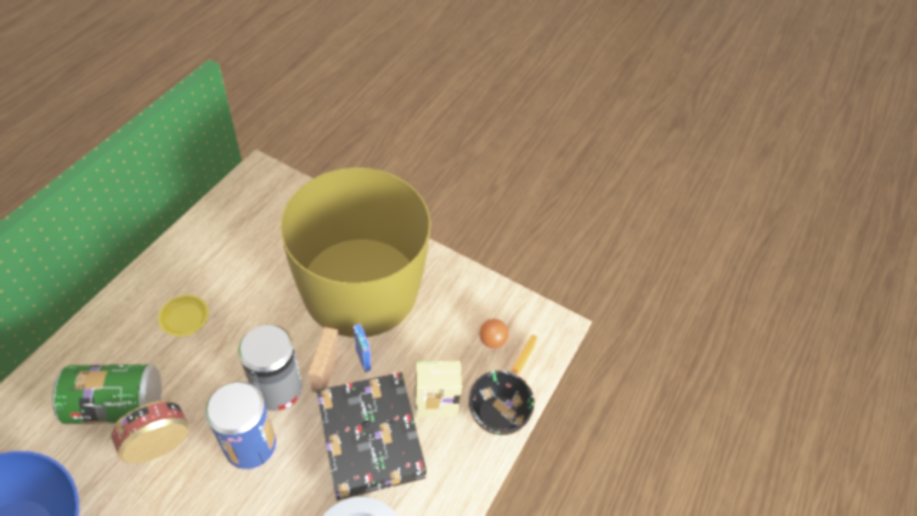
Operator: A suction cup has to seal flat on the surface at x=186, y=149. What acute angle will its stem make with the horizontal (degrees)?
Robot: 0 degrees
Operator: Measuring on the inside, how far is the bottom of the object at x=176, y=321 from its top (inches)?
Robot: 0.4 in
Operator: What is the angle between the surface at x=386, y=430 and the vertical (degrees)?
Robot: 88 degrees
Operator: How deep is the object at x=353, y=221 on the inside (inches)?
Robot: 5.8 in
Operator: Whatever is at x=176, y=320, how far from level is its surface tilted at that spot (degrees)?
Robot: 1 degree
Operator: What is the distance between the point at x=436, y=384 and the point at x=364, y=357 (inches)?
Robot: 4.8 in
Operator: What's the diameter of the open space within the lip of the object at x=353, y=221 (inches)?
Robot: 7.6 in
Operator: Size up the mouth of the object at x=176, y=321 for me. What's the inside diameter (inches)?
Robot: 2.4 in
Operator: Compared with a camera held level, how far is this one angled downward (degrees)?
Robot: 54 degrees
